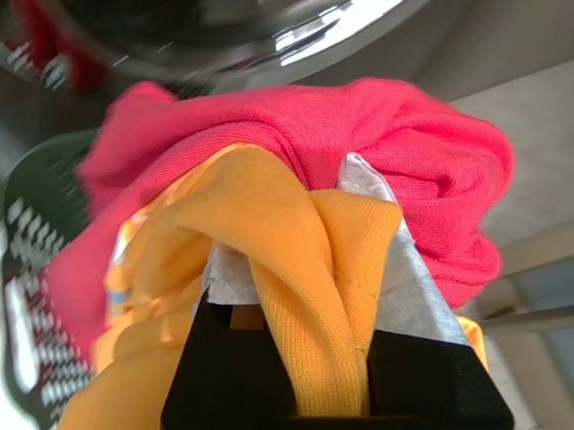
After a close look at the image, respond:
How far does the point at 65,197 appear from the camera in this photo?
61.0cm

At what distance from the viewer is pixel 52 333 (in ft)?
1.767

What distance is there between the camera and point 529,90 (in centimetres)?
112.4

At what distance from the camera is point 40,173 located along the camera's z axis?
57.0 centimetres

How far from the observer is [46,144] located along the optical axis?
551 millimetres

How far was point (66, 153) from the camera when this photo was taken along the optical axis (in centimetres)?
56.6
